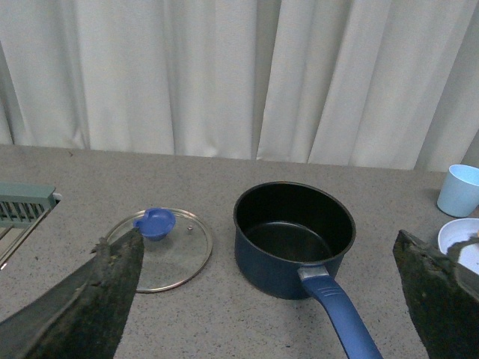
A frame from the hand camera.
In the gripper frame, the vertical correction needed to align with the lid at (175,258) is 25 centimeters down.
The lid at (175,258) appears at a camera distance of 45 centimeters.
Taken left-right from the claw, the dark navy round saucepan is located 9 centimeters to the right.
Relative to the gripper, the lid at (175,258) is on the left.
